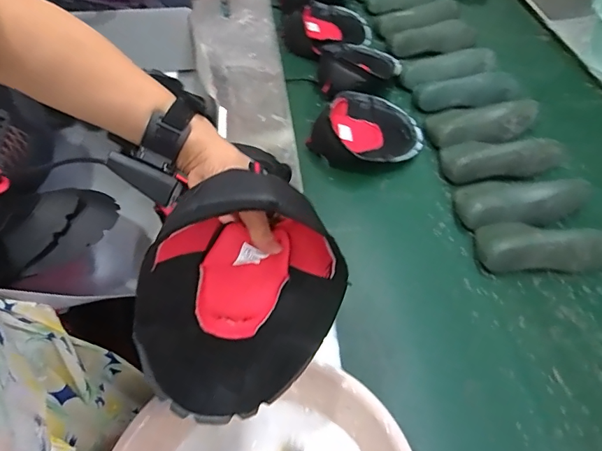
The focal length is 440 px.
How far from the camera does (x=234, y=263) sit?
0.40 metres

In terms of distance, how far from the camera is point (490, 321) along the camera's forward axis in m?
0.71

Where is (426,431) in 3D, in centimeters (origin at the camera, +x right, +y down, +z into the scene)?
(17.1, 27.9, 59.6)

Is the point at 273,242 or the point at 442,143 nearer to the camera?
the point at 273,242

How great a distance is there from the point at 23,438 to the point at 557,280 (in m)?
0.79

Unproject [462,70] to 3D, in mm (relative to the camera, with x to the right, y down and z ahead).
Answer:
(388, -373, 1052)

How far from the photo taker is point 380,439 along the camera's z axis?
46.4 centimetres

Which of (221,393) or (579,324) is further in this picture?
(579,324)

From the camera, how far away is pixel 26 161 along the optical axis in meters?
0.66

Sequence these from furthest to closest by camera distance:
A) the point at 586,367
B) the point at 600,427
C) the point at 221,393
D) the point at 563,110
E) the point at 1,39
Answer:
the point at 563,110 → the point at 586,367 → the point at 600,427 → the point at 221,393 → the point at 1,39

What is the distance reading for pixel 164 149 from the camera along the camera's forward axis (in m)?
0.42

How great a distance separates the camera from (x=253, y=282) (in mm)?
420

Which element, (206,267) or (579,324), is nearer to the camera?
(206,267)

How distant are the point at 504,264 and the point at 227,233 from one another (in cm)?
54.9

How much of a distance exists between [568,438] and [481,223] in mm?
359

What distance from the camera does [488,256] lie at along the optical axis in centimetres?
74.4

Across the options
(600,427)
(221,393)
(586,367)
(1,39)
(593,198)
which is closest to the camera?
(1,39)

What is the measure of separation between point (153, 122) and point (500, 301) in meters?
0.62

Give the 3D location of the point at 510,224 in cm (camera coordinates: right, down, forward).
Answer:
(37.8, -0.2, 79.1)

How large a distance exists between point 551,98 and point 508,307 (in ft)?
1.98

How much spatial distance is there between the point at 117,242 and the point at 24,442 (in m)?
0.47

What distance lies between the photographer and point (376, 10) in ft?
4.38

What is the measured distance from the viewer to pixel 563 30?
4.133ft
